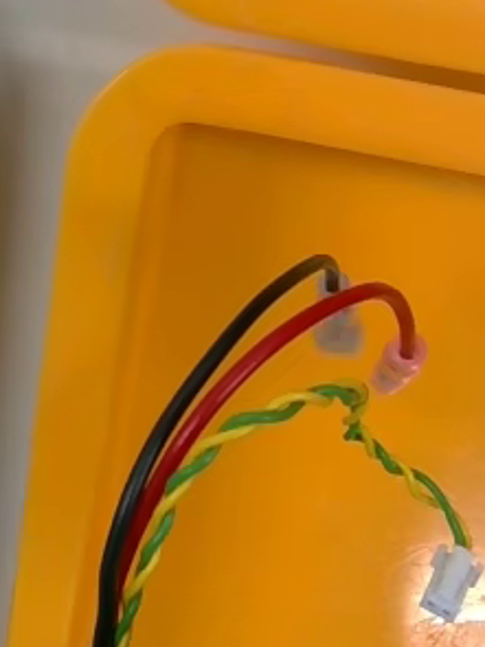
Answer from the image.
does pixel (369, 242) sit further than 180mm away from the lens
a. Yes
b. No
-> a.
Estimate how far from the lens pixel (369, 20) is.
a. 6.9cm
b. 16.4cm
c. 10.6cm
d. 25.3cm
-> b.
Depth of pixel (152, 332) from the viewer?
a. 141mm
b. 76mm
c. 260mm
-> c.
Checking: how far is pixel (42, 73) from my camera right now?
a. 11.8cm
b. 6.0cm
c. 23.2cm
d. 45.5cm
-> c.
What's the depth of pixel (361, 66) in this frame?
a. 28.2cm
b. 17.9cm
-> b.
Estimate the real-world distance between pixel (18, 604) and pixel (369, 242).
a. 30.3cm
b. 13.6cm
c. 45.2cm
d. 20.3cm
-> b.
